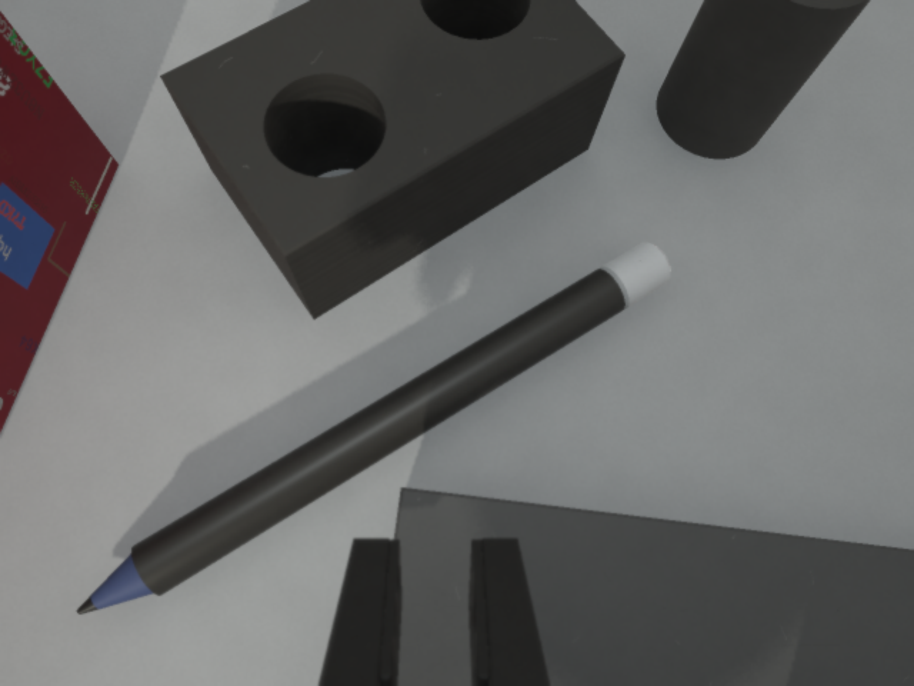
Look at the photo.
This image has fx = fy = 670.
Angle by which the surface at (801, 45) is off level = 90 degrees
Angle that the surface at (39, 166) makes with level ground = 90 degrees
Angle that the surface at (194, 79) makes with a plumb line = 90 degrees
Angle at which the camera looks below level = 72 degrees
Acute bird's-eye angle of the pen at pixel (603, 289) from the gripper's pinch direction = 32 degrees
